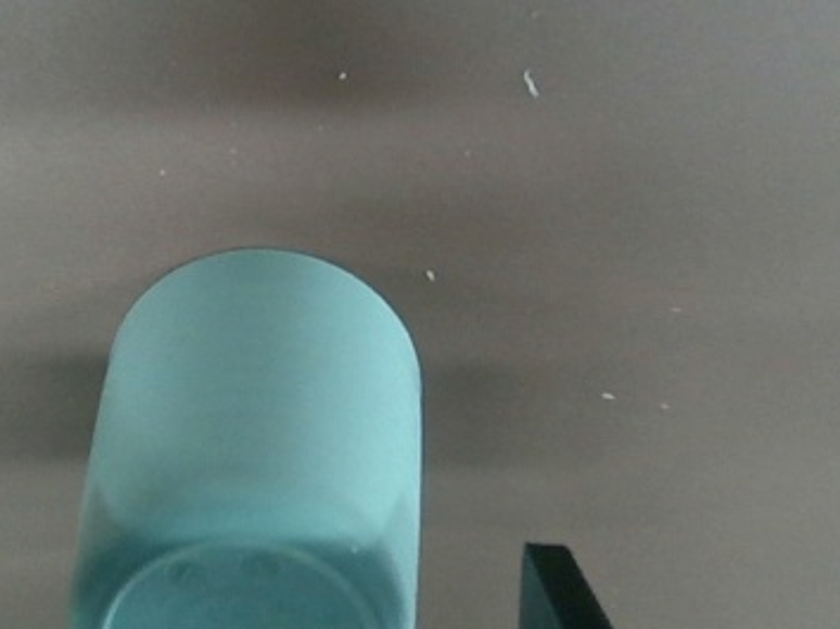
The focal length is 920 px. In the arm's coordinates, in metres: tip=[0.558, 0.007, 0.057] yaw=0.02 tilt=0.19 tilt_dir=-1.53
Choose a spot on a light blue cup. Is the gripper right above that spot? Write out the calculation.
Light blue cup: at (250, 537)
Going straight down, the gripper lands at: (261, 565)
Error right in the picture: about 0.000 m
Error up in the picture: about 0.025 m
Picture right, in the arm's axes = (cos(yaw), sin(yaw)) = (cos(0.02), sin(0.02)) = (1.000, 0.020)
Picture up, in the arm's axes = (-sin(yaw), cos(yaw)) = (-0.020, 1.000)
Move = error right * picture right + error up * picture up = 0.000 * (1.000, 0.020) + 0.025 * (-0.020, 1.000) = (-0.001, 0.025) m
New position = tip + move = (0.558, 0.007) + (-0.001, 0.025) = (0.557, 0.032) m
Length of the move = sqrt((-0.001)^2 + 0.025^2) = 0.025 m
Lined up (within 0.02 m)? 0.025 >= 0.02, so no
